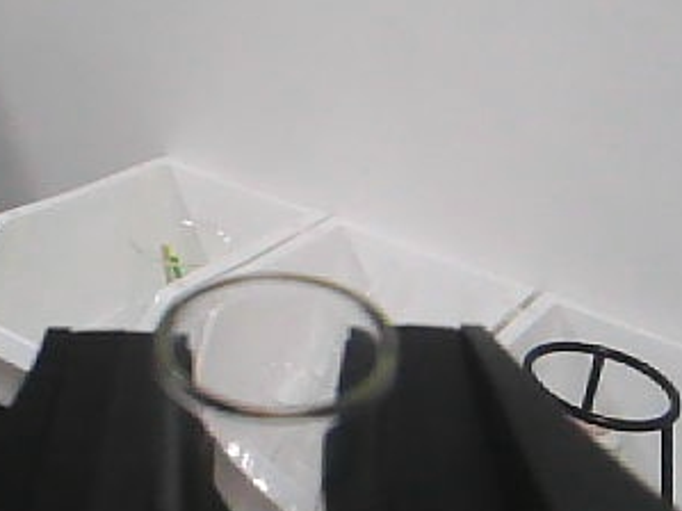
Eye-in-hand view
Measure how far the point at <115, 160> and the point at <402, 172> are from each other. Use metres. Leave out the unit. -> 0.268
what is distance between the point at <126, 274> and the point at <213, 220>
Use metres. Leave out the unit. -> 0.078
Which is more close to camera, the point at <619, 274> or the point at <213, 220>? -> point at <619, 274>
